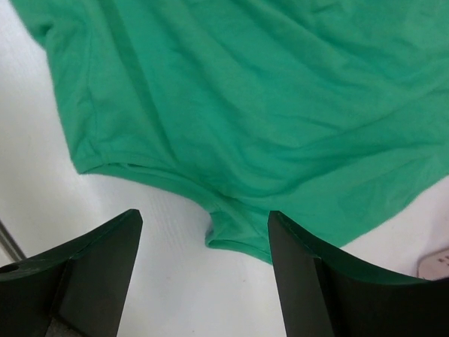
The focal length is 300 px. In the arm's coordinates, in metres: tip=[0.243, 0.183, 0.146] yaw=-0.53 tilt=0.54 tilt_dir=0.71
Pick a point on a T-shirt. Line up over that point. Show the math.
T-shirt: pixel (304, 109)
Going straight down, the gripper lands at: (182, 148)
Gap right in the picture ~ 0.114 m
Gap up in the picture ~ 0.033 m
Picture right, in the arm's axes = (cos(yaw), sin(yaw)) = (cos(-0.53), sin(-0.53)) = (0.863, -0.506)
Picture up, in the arm's axes = (-sin(yaw), cos(yaw)) = (0.506, 0.863)
Move = gap right * picture right + gap up * picture up = 0.114 * (0.863, -0.506) + 0.033 * (0.506, 0.863) = (0.115, -0.029) m
Target = tip + move = (0.243, 0.183) + (0.115, -0.029) = (0.358, 0.154) m
Distance to move = sqrt(0.115**2 + (-0.029)**2) = 0.119 m
Already lined up (within 0.02 m)? 0.119 >= 0.02, so no
